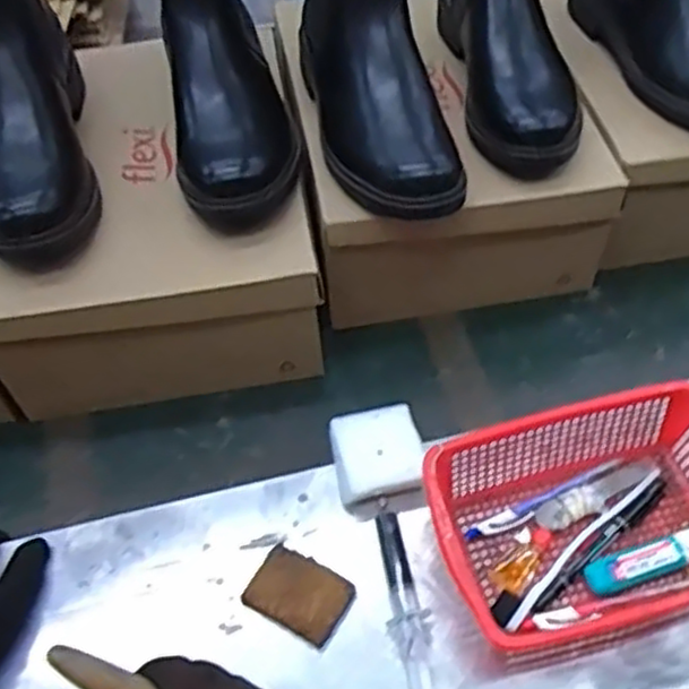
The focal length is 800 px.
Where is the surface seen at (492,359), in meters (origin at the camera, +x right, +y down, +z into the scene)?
(0.134, 0.014, 0.708)

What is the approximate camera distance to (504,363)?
2.310 ft

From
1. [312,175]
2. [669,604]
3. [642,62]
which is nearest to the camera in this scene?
[669,604]

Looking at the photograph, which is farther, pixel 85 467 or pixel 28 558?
pixel 85 467

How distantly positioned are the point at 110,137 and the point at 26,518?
0.331m

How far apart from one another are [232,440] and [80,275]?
0.576ft

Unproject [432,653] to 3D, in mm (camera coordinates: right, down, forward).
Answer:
(60, 211, 530)

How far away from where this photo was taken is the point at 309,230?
0.630m

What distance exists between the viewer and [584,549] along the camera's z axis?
0.555 meters

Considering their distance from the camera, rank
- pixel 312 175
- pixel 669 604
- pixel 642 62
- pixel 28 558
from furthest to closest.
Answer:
pixel 642 62 → pixel 312 175 → pixel 28 558 → pixel 669 604

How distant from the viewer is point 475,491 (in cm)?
59.1

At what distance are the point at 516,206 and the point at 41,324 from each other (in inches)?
14.79

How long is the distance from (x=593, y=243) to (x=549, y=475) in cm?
22.4

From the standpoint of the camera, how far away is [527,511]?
576 millimetres

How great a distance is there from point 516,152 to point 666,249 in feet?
0.657

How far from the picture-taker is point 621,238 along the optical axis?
70.9cm

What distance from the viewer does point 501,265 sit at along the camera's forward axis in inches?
27.88

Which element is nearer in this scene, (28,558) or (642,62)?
(28,558)

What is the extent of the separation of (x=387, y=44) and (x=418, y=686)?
18.14 inches

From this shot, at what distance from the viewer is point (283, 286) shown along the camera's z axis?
0.611m

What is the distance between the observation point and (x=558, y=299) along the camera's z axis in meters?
0.747

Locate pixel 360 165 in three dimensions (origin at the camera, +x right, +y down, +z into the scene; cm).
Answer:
(1.4, -14.1, 64.0)
